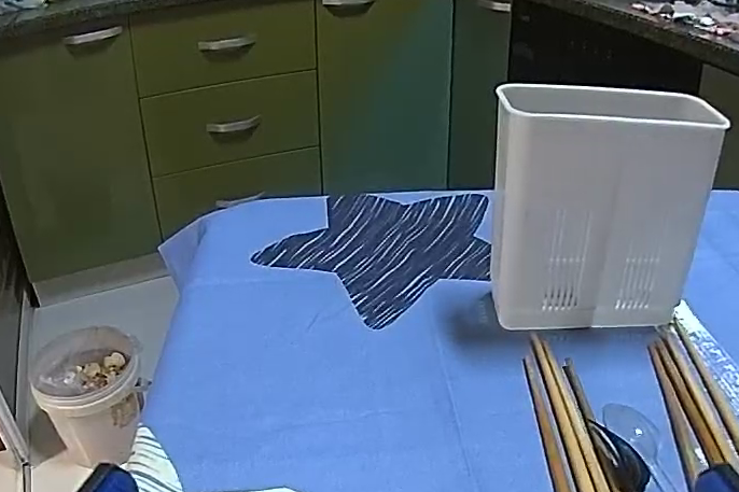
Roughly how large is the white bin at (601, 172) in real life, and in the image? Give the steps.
Real span ≈ 16.4 cm
Edge pixels: (605, 327), (614, 89)
Apparent span = √((614 − 605)² + (327 − 89)²) = 238 px
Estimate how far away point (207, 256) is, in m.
0.535
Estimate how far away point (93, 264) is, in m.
1.689
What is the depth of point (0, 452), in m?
1.211
